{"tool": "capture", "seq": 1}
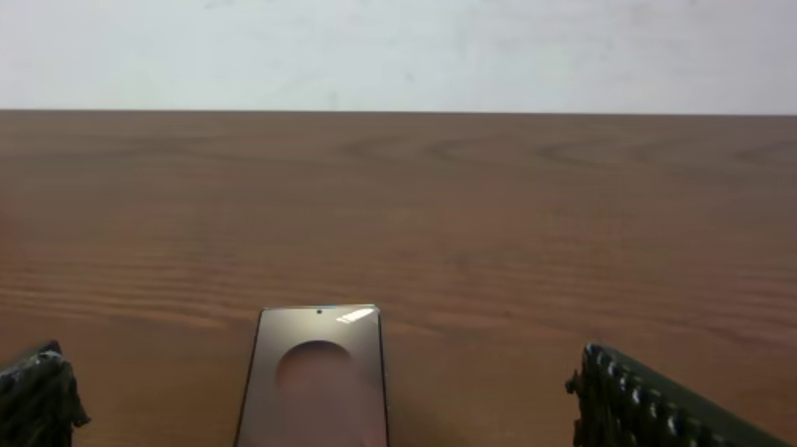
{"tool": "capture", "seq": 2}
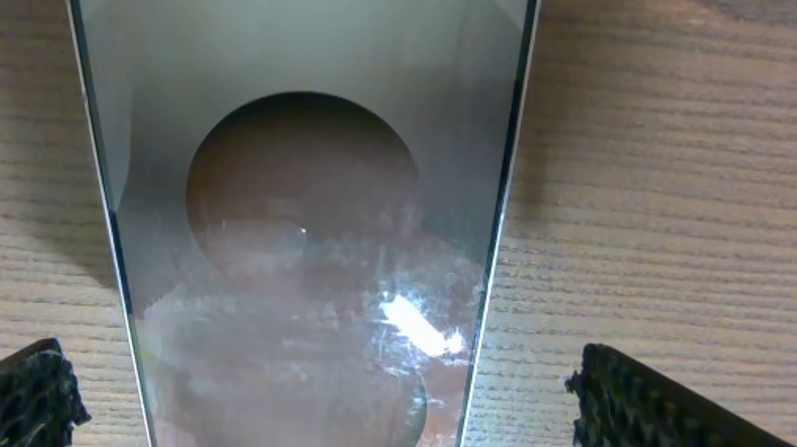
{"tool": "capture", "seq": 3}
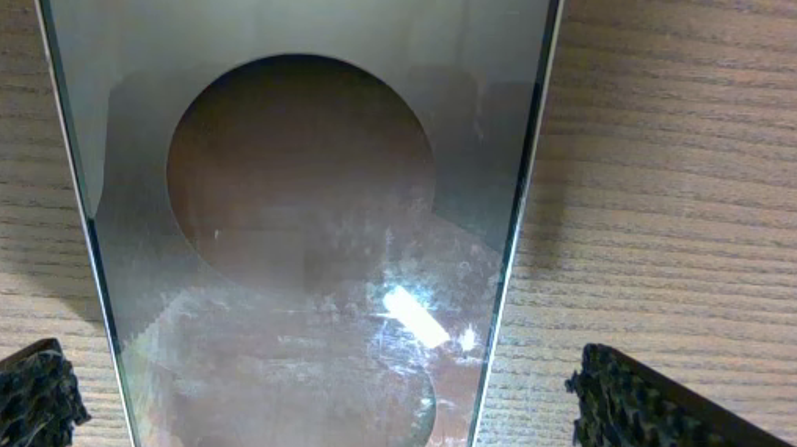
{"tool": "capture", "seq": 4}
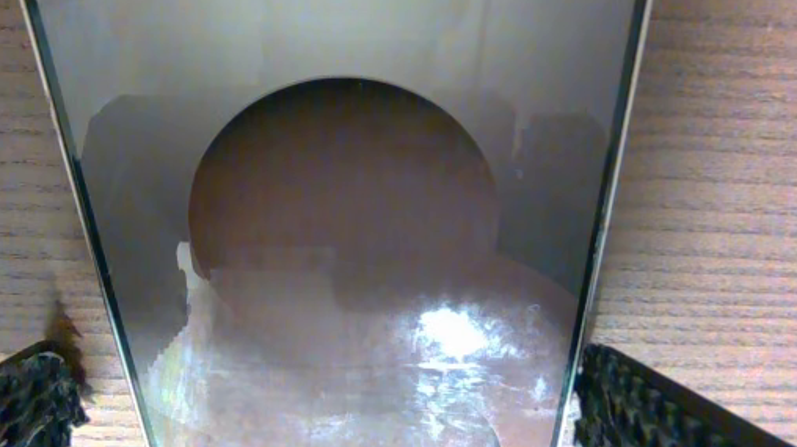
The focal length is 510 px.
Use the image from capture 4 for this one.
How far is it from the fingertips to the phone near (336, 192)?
3.9cm.
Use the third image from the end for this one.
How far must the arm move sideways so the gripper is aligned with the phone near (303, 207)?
Left 0.6cm.
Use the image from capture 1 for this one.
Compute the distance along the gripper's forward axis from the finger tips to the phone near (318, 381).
14.1cm.
